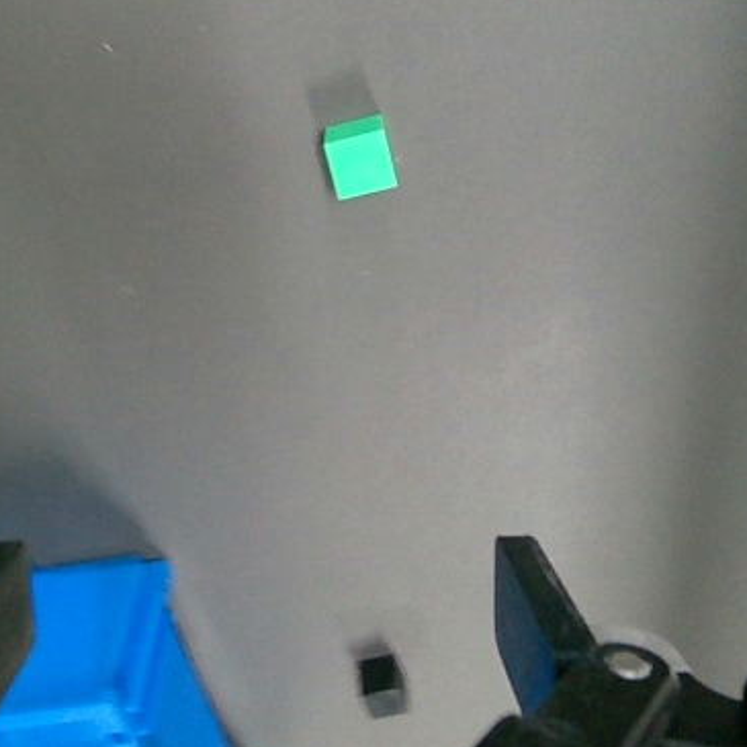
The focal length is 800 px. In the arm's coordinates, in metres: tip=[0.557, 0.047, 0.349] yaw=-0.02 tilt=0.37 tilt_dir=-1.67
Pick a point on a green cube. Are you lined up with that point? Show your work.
Green cube: at (361, 160)
Spot straight below the gripper: (314, 134)
Offset right in the picture ~ 0.027 m
Offset up in the picture ~ -0.008 m
Picture right, in the arm's axes = (cos(yaw), sin(yaw)) = (cos(-0.02), sin(-0.02)) = (1.000, -0.020)
Picture up, in the arm's axes = (-sin(yaw), cos(yaw)) = (0.020, 1.000)
Move = offset right * picture right + offset up * picture up = 0.027 * (1.000, -0.020) + (-0.008) * (0.020, 1.000) = (0.027, -0.009) m
Goal = tip + move = (0.557, 0.047) + (0.027, -0.009) = (0.584, 0.038) m
Distance to move = sqrt(0.027**2 + (-0.009)**2) = 0.028 m
Lined up (within 0.02 m)? 0.028 >= 0.02, so no
